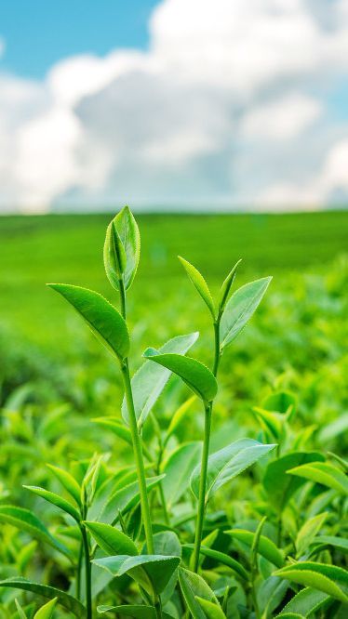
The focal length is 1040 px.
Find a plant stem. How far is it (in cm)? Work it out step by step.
Location: (137, 438)
Endpoints: (120, 278), (150, 553)
Apparent size = sqrt((150 - 120)^2 + (553 - 278)^2) = 277 px
Real size ≈ 12.7 cm
Depth = focal length * real size / apparent size = 1040 * 12.7 / 277 = 47.7 cm
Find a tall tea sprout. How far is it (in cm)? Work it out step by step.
Location: (223, 337)
Endpoints: (195, 569), (237, 262)
Apparent size = sqrt((237 - 195)^2 + (569 - 262)^2) = 310 px
Real size ≈ 15.3 cm
Depth = focal length * real size / apparent size = 1040 * 15.3 / 310 = 51.3 cm
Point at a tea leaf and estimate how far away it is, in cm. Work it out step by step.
Location: (154, 378)
Endpoints: (126, 421), (190, 333)
Apparent size = sqrt((190 - 126)^2 + (421 - 333)^2) = 109 px
Real size ≈ 5.6 cm
Depth = focal length * real size / apparent size = 1040 * 5.6 / 109 = 53.4 cm
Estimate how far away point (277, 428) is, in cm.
61.4
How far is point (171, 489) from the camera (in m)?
0.634
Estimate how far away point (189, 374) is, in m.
0.478
